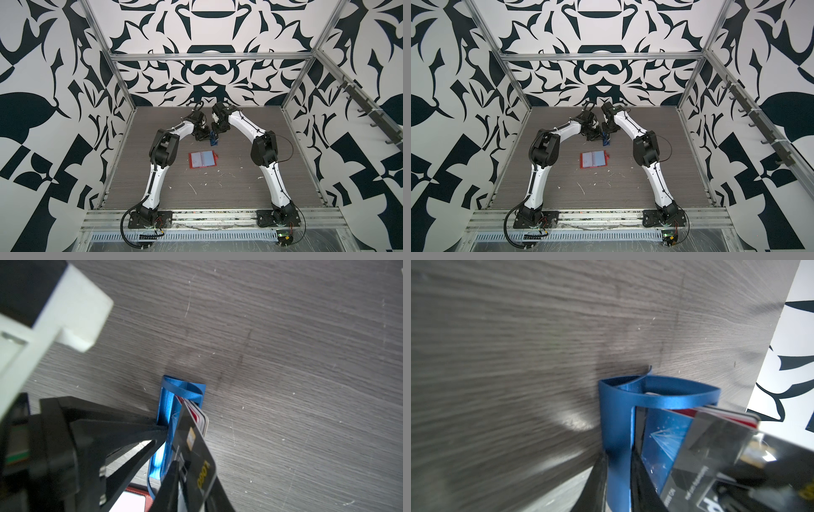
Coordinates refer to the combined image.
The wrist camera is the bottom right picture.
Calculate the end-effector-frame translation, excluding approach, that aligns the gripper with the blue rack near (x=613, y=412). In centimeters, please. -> Left 0.0 centimetres, then up 4.0 centimetres.
